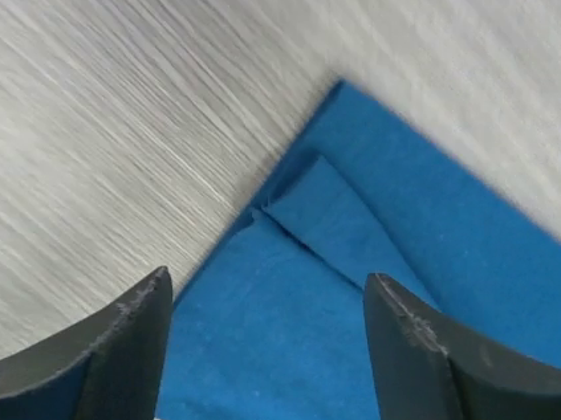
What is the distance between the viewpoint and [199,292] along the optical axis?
0.860 ft

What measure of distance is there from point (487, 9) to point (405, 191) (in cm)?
9.3

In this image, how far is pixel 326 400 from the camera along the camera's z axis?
28.4cm

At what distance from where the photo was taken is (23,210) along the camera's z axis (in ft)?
0.805

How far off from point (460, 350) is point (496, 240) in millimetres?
203

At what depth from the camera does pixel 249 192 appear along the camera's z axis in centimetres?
25.5

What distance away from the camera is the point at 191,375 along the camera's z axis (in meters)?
0.273

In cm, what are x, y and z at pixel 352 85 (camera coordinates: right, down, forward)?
(3.4, -5.8, 24.5)

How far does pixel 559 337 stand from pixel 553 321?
0.011 meters

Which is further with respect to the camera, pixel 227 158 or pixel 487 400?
pixel 227 158

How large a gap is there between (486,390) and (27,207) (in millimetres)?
232

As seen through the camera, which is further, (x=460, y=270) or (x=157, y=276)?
(x=460, y=270)

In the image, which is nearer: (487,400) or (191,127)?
(487,400)

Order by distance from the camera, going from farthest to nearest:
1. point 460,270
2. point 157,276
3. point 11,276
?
point 460,270, point 11,276, point 157,276

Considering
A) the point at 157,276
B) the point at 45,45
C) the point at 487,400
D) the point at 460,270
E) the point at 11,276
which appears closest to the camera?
the point at 487,400

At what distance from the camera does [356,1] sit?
9.35 inches

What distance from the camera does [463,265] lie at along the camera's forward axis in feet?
0.900

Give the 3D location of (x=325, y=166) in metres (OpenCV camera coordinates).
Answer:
(0.022, -0.021, 0.252)

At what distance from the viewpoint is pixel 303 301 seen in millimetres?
269

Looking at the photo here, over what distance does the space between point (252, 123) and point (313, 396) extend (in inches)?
5.93

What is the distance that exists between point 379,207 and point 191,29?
12.3 cm

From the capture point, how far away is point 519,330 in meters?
0.288

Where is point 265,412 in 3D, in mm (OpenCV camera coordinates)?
(-8, 111, 282)
